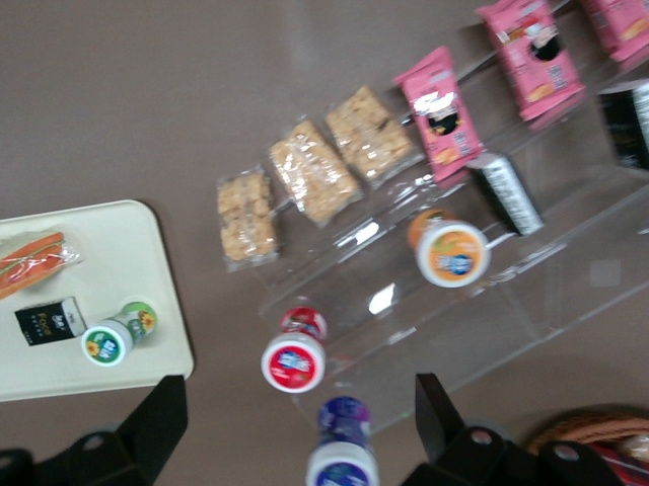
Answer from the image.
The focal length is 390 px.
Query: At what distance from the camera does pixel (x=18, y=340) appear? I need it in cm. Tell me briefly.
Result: 56.7 centimetres, roughly.
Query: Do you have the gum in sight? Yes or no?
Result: Yes.
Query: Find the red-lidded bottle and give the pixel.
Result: (x=294, y=362)
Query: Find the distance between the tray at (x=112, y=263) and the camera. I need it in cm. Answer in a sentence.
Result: I'd say 52.8 centimetres.
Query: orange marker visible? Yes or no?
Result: No.
